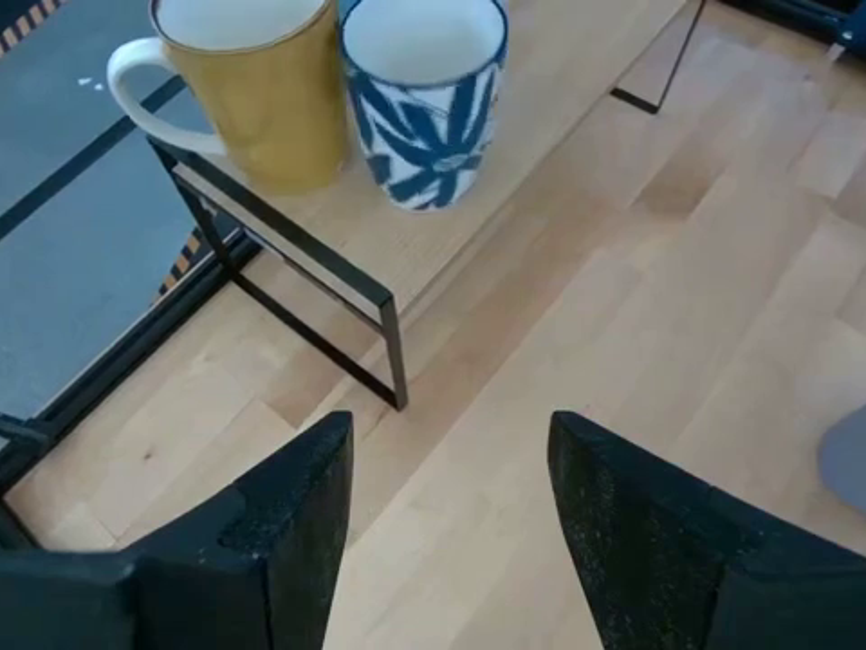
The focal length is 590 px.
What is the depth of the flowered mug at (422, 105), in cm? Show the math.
Real size: about 7.1 cm
Endpoints: (352, 105), (493, 105)
Size in the image = 493 - 352 = 141 px
Distance from the camera = focal length * real size / size in the image = 590 * 7.1 / 141 = 29.7 cm
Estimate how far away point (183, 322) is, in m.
0.52
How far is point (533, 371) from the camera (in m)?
0.48
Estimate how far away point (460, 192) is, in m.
0.36
